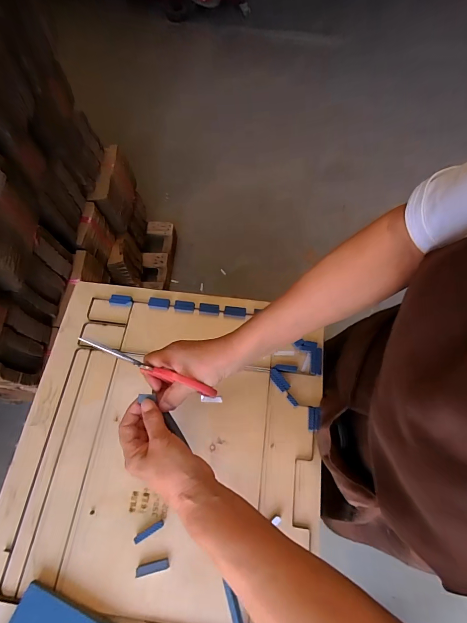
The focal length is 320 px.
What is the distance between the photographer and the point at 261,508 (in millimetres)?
465

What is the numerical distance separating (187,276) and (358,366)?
1240 mm

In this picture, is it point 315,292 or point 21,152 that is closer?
point 315,292

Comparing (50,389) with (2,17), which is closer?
(50,389)

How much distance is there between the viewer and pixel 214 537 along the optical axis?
0.294 m

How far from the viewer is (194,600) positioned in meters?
0.429

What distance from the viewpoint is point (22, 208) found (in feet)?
2.627

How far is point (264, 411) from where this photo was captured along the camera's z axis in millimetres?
524

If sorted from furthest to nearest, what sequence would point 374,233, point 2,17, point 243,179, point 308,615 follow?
point 243,179 → point 2,17 → point 374,233 → point 308,615

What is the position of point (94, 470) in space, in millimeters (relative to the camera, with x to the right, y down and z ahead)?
(-217, 248, 503)

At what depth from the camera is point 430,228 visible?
0.967 feet

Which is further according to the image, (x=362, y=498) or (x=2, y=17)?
(x=2, y=17)

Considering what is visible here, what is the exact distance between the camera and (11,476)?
0.490 metres

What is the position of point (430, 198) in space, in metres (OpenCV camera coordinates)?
(0.181, -0.103, 0.296)

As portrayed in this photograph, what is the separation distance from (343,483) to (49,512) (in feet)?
1.392

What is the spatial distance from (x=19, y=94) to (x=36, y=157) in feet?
0.501

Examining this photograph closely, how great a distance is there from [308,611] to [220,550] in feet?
0.269

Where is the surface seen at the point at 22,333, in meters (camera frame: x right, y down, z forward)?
(-0.542, 0.057, 0.828)

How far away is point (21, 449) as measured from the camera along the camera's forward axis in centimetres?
50.7

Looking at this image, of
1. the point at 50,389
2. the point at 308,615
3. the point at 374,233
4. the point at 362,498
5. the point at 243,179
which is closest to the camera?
the point at 308,615

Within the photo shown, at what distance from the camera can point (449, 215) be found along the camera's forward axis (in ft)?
0.891

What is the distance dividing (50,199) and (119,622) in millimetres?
966

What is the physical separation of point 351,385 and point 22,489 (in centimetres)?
50.9
